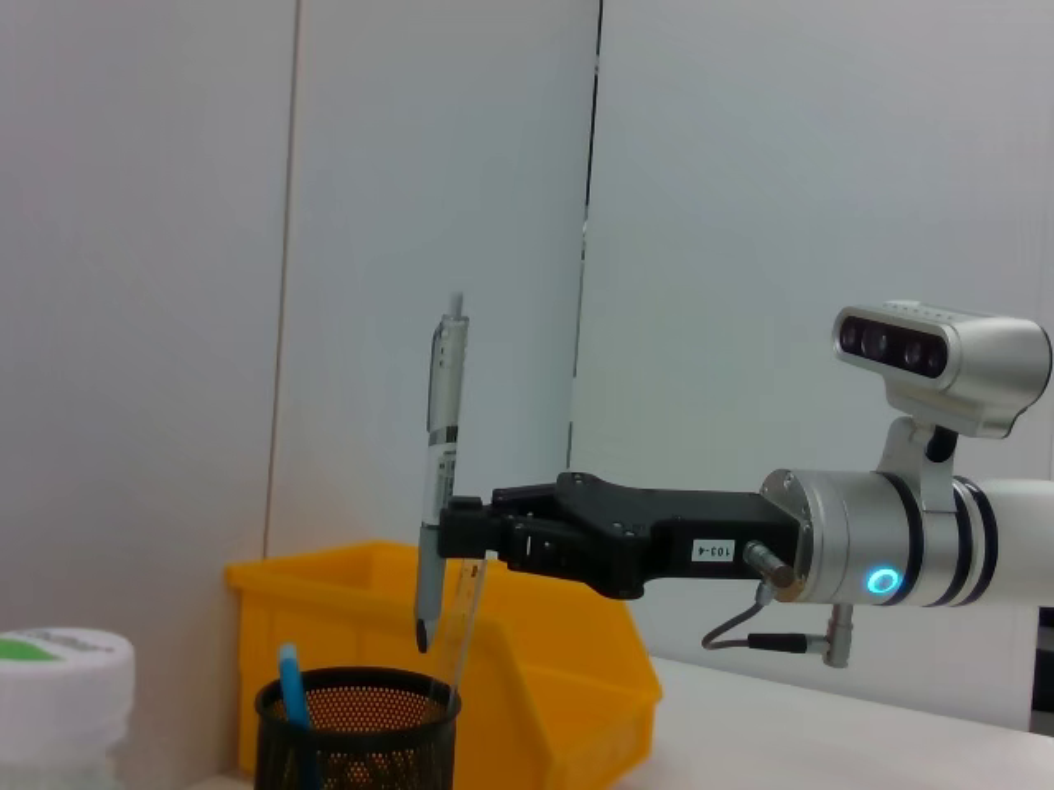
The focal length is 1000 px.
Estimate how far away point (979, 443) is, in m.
0.794
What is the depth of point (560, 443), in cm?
94.5
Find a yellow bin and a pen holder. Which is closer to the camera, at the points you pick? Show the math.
Yellow bin: pixel (562, 692), depth: about 59.9 cm
Pen holder: pixel (368, 741), depth: about 36.6 cm
Comparison: 36.6 < 59.9
Closer to the camera: pen holder
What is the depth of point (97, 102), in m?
0.477
